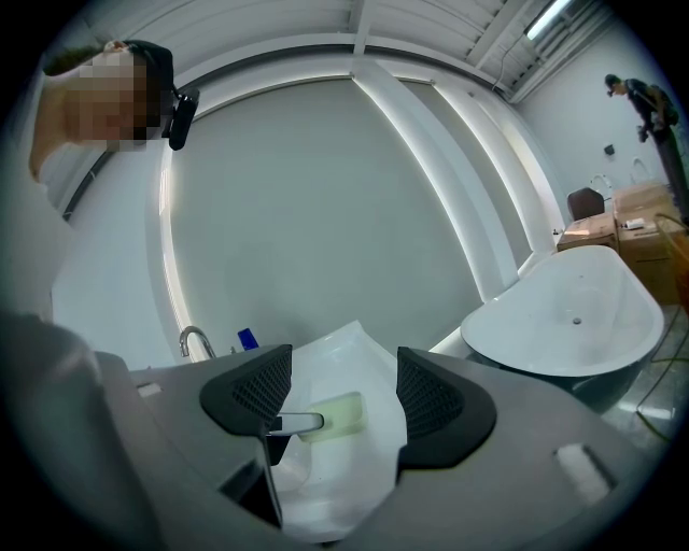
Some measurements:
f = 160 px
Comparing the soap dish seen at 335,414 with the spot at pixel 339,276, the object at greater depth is the spot at pixel 339,276.
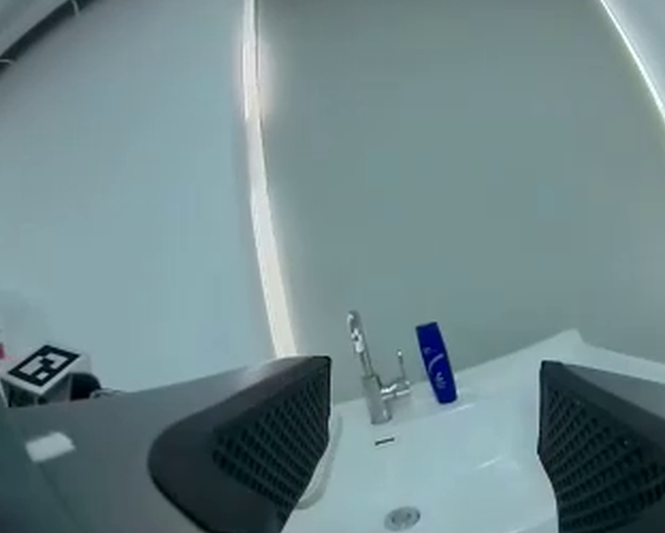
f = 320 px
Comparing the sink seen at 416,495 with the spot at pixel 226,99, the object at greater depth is the spot at pixel 226,99.
